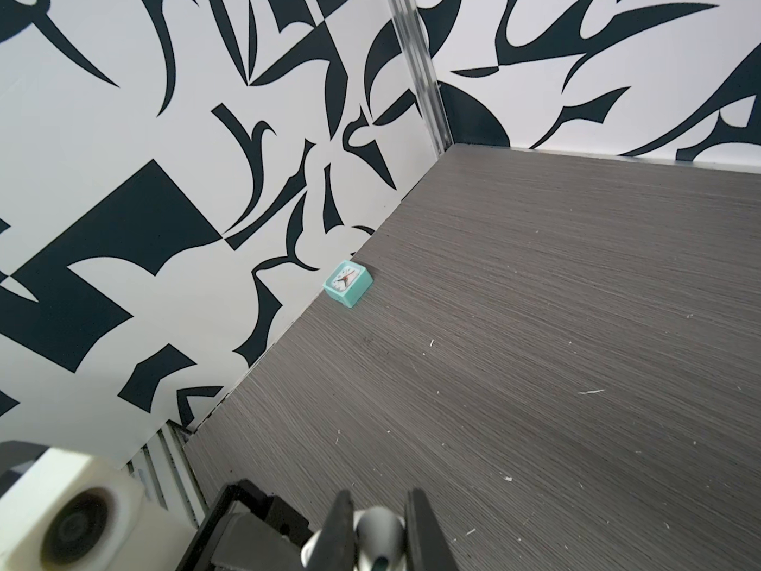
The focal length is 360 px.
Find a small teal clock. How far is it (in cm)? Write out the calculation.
Location: (348, 283)
Opposite edges: (334, 299), (363, 266)
Size in pixels = √((363 - 334)² + (299 - 266)²) = 44 px
True size ≈ 6.7 cm
Distance = focal length · true size / size in pixels = 360 · 6.7 / 44 = 54.8 cm
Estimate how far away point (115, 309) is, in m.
0.508
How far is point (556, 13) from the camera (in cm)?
49.8
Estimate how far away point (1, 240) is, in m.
0.412
